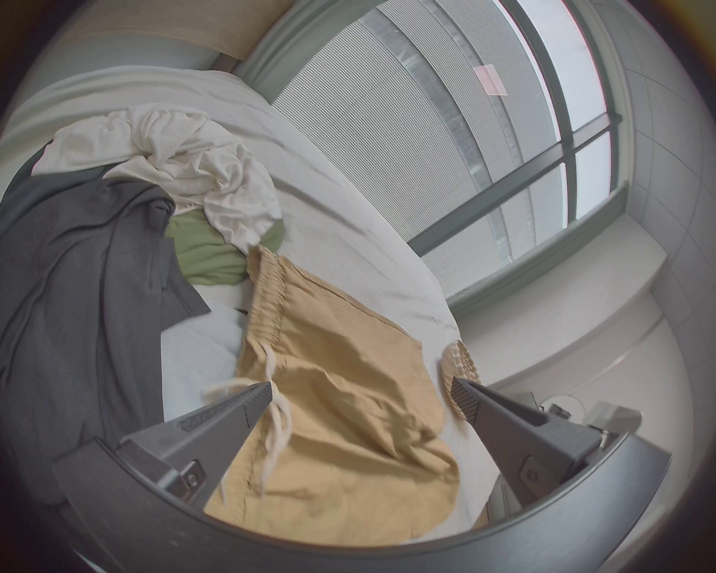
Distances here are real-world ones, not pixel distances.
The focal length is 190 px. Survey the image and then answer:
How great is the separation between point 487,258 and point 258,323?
1877 millimetres

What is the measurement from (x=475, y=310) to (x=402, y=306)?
1.704 metres

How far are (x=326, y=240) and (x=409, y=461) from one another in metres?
0.425

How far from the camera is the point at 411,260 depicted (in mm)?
1065

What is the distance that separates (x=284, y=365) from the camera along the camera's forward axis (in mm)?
152

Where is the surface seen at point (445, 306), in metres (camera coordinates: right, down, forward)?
(0.619, 0.133, 1.282)

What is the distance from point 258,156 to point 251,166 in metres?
0.179

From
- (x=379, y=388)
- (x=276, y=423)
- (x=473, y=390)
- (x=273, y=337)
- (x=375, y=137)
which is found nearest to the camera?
(x=473, y=390)

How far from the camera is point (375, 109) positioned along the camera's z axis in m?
0.798

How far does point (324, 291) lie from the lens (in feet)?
1.034

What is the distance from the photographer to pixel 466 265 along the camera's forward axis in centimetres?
157.5

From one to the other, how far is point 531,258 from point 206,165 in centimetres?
215.7

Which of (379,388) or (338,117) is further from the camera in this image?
(338,117)

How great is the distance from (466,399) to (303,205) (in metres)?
0.430

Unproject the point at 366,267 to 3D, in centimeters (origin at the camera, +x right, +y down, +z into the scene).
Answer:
(2.3, -5.1, 49.6)

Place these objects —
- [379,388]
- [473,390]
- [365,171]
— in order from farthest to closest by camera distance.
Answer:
1. [365,171]
2. [379,388]
3. [473,390]

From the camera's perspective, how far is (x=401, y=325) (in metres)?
0.490

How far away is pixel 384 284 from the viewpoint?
53.4 cm

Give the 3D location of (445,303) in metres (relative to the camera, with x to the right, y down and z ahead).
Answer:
(0.636, 0.116, 1.332)

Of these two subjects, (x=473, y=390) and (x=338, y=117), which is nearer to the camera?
(x=473, y=390)

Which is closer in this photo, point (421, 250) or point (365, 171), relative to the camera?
point (365, 171)

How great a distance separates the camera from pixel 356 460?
17.4 centimetres

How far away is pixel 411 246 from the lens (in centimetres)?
146.9
